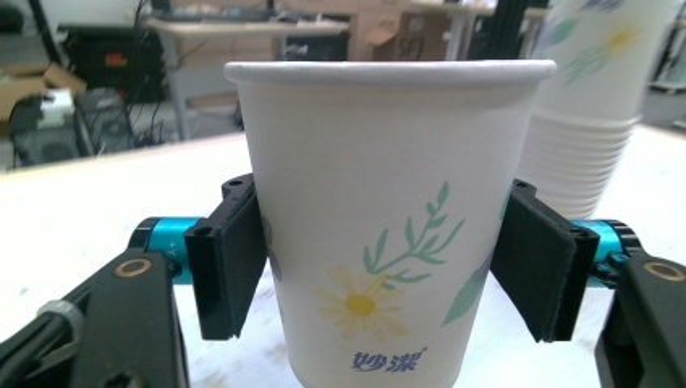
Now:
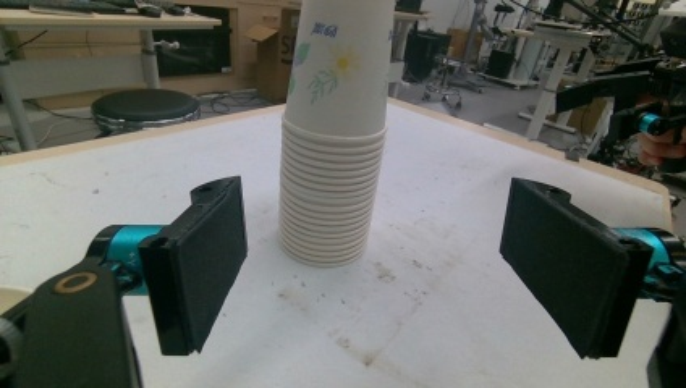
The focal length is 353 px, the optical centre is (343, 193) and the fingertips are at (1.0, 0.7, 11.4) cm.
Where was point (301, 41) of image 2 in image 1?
[563, 18]
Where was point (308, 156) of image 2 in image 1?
[554, 142]
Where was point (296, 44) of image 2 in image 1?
[554, 22]
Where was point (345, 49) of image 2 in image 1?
[627, 22]
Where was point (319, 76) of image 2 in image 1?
[583, 55]
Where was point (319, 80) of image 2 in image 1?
[583, 59]
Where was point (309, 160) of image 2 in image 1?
[555, 148]
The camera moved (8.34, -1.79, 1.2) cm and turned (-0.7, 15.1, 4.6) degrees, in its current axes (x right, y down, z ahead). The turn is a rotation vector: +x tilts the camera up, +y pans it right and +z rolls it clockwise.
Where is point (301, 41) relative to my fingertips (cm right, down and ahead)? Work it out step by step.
Match in image 1: (563, 18)
Lens distortion: small
Corrected for the turn = (563, 18) rotated by (0.7, -15.1, -4.6) degrees = (438, 20)
Parallax in x = 438 − 301 = 137 px
Pixels from centre = 438 − 343 = 95 px
Depth = (focal length × move right − pixels from centre × move ahead) / parallax = (353 × 8.34 − 95 × 1.2) / 137 = (2944.02 − 114) / 137 = 2830.02 / 137 = 20.7 cm
Right of the camera = (x − centre x) × depth / focal length = (301 − 343) × 20.7 / 353 = -2.5 cm
Down from the camera = (y − centre y) × depth / focal length = (41 − 193) × 20.7 / 353 = -8.9 cm
Offset = (right, down, depth) − fingertips = (-2.5, -8.9, 20.7) − (1.0, 0.7, 11.4) = (-3.5, -9.6, 9.3) cm
Between the fingers? no
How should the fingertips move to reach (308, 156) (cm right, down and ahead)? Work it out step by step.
Match in image 1: (554, 142)
Lens distortion: small
Corrected for the turn = (554, 142) rotated by (0.7, -15.1, -4.6) degrees = (439, 132)
Parallax in x = 439 − 308 = 131 px
Pixels from centre = 439 − 343 = 96 px
Depth = (focal length × move right − pixels from centre × move ahead) / parallax = (353 × 8.34 − 96 × 1.2) / 131 = (2944.02 − 115.2) / 131 = 2828.82 / 131 = 21.6 cm
Right of the camera = (x − centre x) × depth / focal length = (308 − 343) × 21.6 / 353 = -2.1 cm
Down from the camera = (y − centre y) × depth / focal length = (156 − 193) × 21.6 / 353 = -2.3 cm
Offset = (right, down, depth) − fingertips = (-2.1, -2.3, 21.6) − (1.0, 0.7, 11.4) = (-3.1, -3.0, 10.2) cm
Between the fingers? no
